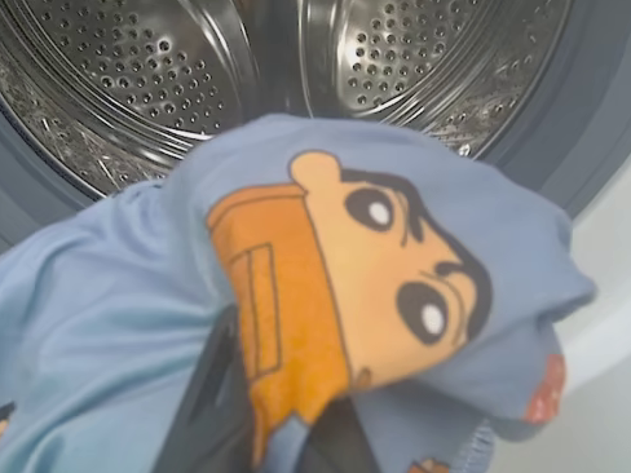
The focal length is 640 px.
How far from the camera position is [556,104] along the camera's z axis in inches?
11.77

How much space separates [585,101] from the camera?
0.282 metres

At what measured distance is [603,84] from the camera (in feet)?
0.893

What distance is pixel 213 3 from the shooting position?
54.5 cm

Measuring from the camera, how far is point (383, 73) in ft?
2.009

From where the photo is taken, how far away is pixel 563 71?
0.294 metres

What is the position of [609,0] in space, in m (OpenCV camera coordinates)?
(0.120, -0.097, 0.262)

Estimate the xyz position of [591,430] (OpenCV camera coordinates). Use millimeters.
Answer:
(158, 112, 381)

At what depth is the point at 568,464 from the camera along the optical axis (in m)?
0.401

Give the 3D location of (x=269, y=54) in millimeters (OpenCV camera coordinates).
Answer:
(-43, -167, 580)

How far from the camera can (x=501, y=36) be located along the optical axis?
0.579 m

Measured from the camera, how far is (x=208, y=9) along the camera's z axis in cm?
54.8
